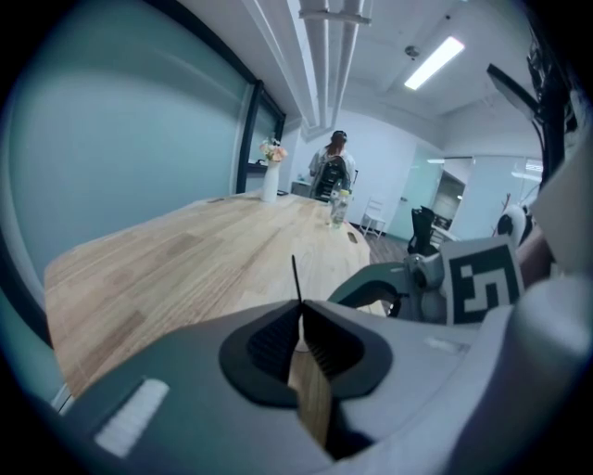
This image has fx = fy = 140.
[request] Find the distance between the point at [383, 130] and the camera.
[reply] 247.7 cm.
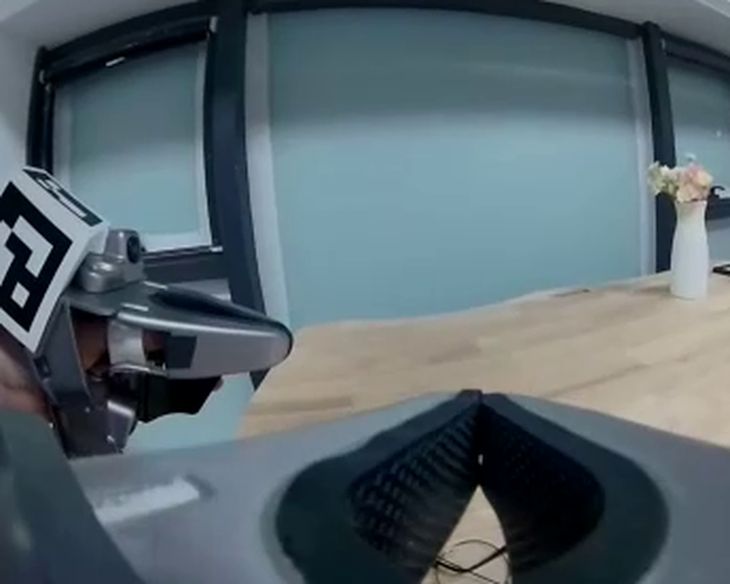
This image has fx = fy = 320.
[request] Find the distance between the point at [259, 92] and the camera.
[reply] 100.6 cm.
